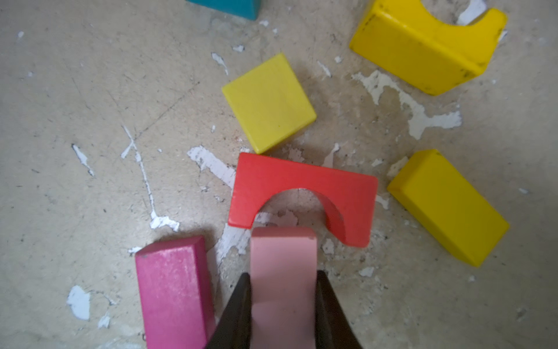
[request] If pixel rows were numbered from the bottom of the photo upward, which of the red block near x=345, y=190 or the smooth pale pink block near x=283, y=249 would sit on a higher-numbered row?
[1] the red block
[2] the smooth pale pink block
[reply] [1] the red block
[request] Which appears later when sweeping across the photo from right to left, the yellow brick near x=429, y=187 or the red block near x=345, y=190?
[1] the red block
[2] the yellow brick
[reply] [1] the red block
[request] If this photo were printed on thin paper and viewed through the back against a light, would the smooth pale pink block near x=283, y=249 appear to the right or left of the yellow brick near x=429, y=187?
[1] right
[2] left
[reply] [1] right
